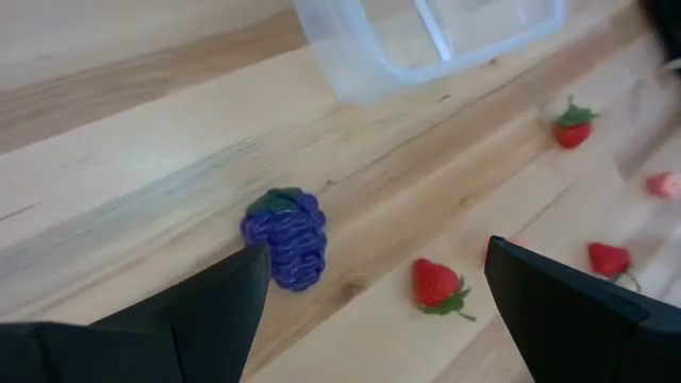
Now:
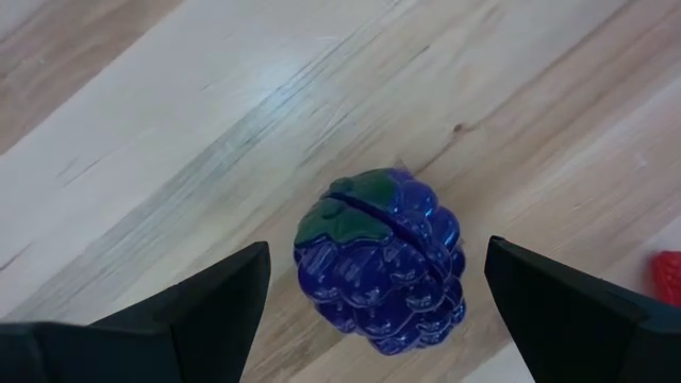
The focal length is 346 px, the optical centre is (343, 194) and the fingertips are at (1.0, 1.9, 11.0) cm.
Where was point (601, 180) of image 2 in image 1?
[396, 218]
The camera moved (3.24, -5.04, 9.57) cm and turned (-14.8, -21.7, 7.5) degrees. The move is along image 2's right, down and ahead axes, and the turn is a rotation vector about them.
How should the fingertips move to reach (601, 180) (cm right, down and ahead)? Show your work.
Same point in image 1: (396, 218)
Lens distortion: small
With the camera's turn undone = (396, 218) rotated by (14.8, 21.7, -7.5) degrees = (546, 106)
Disparity in y = 106 − 180 = -74 px
Pixels from centre = 106 − 194 = -88 px
Depth = (focal length × move down − pixels from centre × move ahead) / disparity = (346 × (-5.04) − (-88) × 9.57) / (-74) = (-1743.84 − (-842.16)) / (-74) = -901.68 / (-74) = 12.2 cm
Right of the camera = (x − centre x) × depth / focal length = (601 − 343) × 12.2 / 346 = 9.1 cm
Down from the camera = (y − centre y) × depth / focal length = (180 − 194) × 12.2 / 346 = -0.5 cm
Offset = (right, down, depth) − fingertips = (9.1, -0.5, 12.2) − (1.0, 1.9, 11.0) = (8.1, -2.4, 1.2) cm
Is that point where the fingertips would close? no
